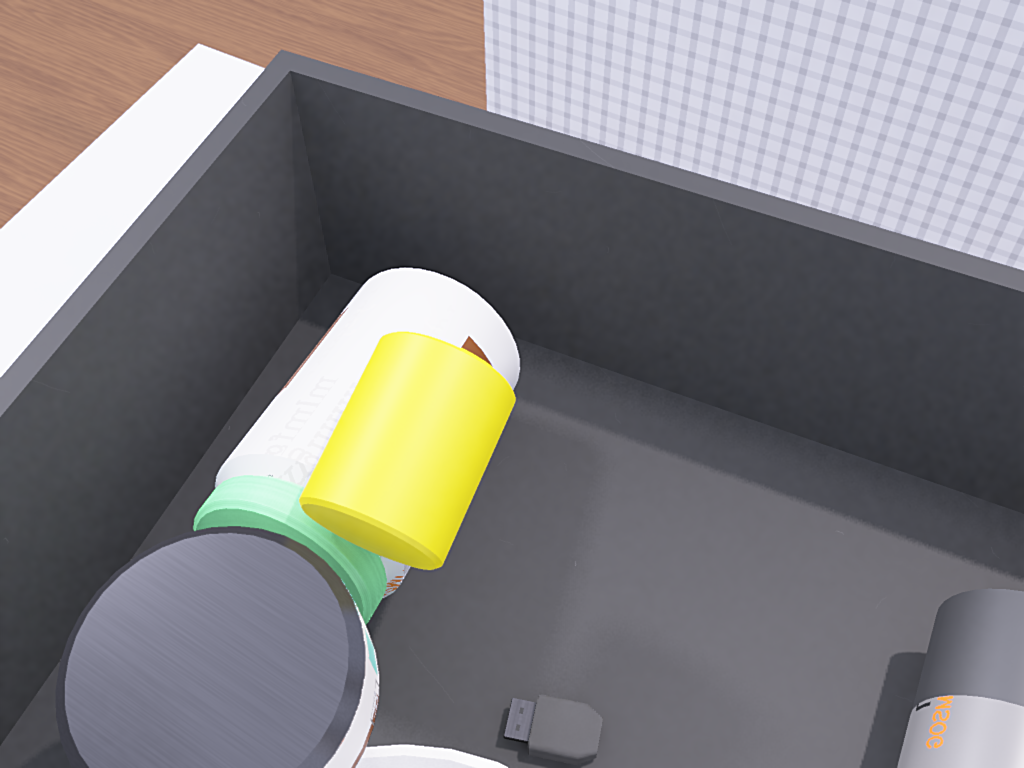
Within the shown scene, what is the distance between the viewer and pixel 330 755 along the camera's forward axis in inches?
12.14

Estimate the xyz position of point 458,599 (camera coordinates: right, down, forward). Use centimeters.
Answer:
(-2.0, 8.2, 44.5)

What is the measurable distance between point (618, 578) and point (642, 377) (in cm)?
9.4

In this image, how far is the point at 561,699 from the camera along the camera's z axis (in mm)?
413

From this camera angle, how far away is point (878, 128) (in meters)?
0.872

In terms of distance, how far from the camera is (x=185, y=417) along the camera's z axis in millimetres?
459

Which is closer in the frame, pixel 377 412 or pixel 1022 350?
pixel 377 412

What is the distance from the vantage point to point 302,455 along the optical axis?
37.9 cm

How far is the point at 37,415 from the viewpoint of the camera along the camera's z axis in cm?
37.1

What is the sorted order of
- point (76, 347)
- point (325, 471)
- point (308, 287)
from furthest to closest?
point (308, 287)
point (76, 347)
point (325, 471)

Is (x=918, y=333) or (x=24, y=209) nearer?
(x=918, y=333)

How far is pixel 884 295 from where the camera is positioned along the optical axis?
406mm

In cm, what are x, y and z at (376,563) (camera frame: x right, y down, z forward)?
(-4.4, 5.8, 38.1)

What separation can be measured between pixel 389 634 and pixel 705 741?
12.1cm

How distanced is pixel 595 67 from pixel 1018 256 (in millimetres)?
363

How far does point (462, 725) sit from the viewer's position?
16.42 inches

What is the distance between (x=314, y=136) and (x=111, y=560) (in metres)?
0.182
